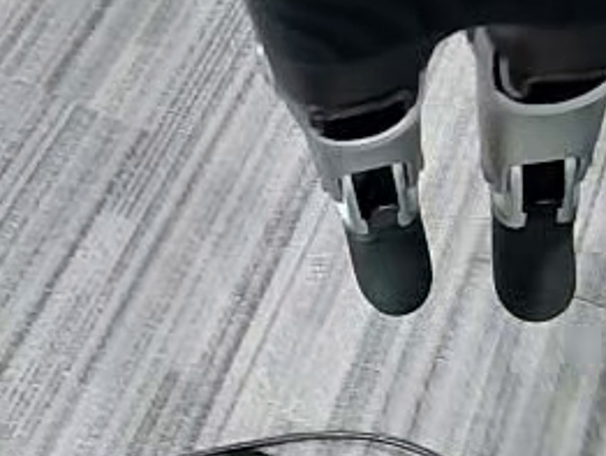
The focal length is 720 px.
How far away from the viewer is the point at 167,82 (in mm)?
725

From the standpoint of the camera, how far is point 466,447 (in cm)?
60.3

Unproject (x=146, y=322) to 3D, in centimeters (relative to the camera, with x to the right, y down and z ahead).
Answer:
(-13.7, 8.4, 62.7)

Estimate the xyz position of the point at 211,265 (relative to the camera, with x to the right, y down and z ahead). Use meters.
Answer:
(-0.083, 0.034, 0.650)

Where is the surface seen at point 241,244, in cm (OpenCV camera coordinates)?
(-5.6, 1.5, 65.8)

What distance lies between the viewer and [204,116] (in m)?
0.707

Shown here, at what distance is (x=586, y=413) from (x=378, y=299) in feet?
1.752

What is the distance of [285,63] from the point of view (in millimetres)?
80

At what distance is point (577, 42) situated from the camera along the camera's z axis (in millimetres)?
84

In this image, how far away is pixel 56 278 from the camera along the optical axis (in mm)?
638

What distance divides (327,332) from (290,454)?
0.107 metres

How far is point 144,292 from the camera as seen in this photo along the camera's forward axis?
63.7cm

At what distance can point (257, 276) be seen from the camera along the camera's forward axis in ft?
2.123

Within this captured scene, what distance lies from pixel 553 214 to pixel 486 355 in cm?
51.9

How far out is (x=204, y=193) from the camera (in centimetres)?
67.6
